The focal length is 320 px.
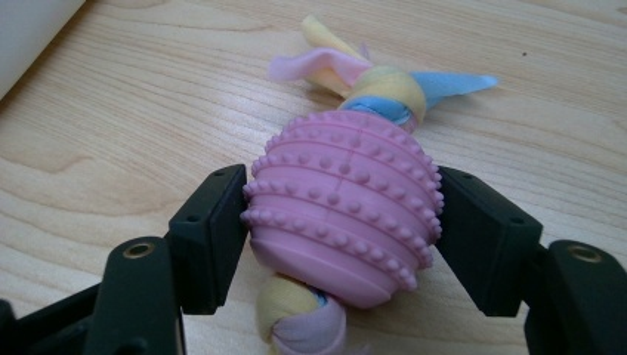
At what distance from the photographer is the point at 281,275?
0.073 m

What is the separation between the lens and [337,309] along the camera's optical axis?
6.9cm

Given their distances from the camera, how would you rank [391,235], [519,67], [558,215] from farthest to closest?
[519,67]
[558,215]
[391,235]

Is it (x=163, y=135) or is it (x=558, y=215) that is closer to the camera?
(x=558, y=215)

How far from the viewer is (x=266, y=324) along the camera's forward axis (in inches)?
2.72

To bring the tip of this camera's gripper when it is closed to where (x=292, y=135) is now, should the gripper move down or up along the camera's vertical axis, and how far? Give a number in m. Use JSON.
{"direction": "up", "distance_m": 0.017}

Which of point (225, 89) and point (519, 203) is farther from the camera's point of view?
point (225, 89)

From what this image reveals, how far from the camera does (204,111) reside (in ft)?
0.492

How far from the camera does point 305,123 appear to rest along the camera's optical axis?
3.14 inches

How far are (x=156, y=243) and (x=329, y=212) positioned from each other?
0.036m

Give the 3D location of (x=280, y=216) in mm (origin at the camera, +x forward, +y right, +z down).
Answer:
(69, -7, 8)

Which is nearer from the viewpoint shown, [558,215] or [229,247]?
[229,247]

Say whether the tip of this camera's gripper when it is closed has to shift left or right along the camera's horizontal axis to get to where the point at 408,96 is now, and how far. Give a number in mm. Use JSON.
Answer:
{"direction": "right", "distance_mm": 17}

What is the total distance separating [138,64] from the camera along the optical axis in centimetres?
16.3

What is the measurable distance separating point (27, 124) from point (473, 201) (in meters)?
0.197

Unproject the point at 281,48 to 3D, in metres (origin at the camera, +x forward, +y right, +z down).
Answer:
(0.159, -0.015, -0.064)

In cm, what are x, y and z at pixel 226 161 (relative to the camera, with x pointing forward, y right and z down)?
(14.0, -3.7, -0.7)

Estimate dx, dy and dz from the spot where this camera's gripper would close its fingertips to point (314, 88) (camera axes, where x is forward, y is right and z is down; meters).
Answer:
(0.037, -0.008, -0.048)

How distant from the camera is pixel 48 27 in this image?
0.518 ft

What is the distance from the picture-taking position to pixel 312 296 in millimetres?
68

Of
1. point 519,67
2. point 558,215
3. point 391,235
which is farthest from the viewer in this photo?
point 519,67

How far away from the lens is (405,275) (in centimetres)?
7.0

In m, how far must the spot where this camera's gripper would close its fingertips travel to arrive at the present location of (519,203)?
0.072

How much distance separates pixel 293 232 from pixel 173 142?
0.331ft

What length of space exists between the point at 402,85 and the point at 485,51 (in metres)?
0.090

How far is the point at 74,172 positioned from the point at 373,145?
141 millimetres

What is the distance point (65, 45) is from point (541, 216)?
24.2cm
